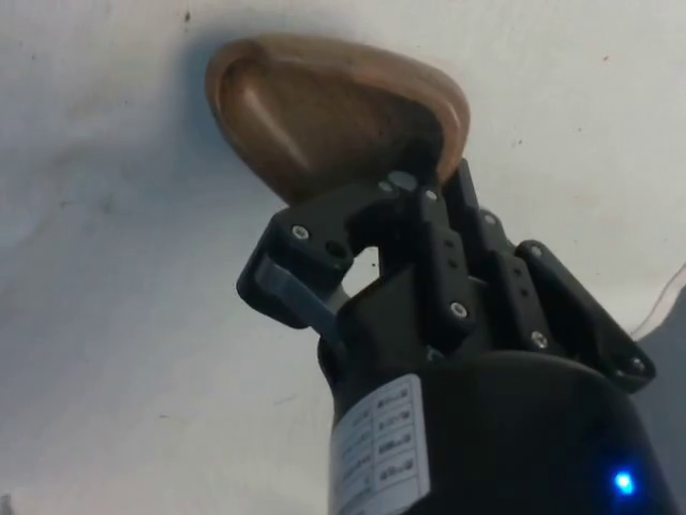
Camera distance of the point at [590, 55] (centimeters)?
31.5 centimeters.

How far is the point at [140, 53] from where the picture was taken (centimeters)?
24.3 centimeters.

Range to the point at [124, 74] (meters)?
0.246 meters.

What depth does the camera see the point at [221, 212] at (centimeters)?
30.3 centimeters.

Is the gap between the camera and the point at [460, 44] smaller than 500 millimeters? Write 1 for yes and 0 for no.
1

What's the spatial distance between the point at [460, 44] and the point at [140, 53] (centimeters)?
13.4 centimeters.

